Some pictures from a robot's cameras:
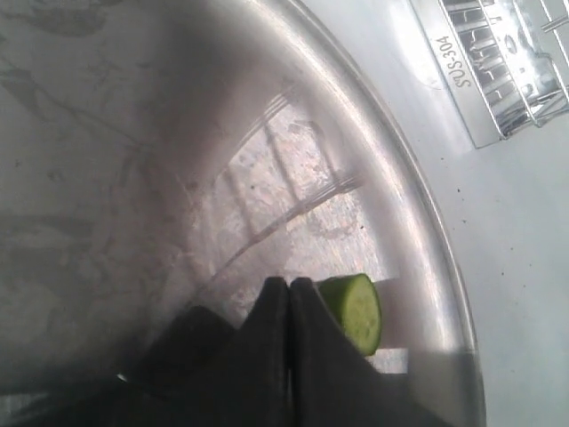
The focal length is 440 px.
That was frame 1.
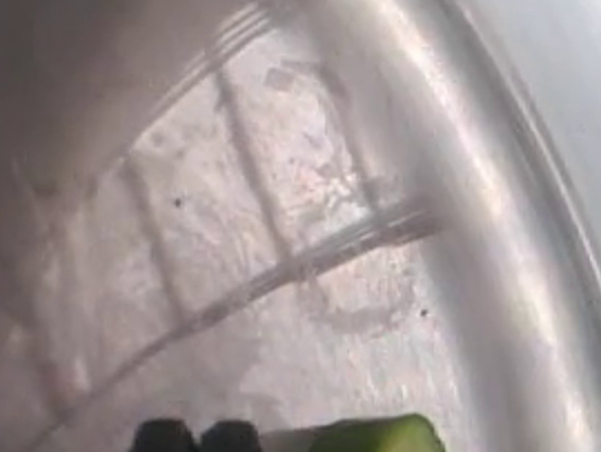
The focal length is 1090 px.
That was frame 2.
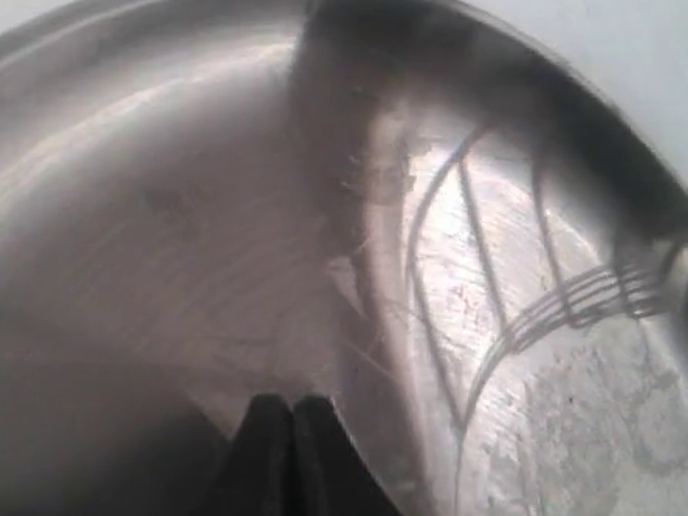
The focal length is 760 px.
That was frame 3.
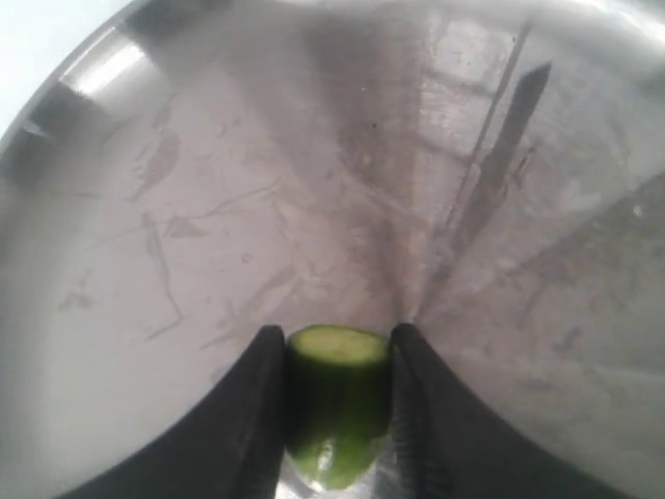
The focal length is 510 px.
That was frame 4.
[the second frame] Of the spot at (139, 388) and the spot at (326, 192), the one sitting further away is the spot at (326, 192).
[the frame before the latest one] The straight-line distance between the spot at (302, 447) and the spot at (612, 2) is 19 centimeters.
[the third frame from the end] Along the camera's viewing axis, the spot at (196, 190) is 17 centimeters out.
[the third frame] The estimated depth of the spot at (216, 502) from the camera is 8 centimeters.
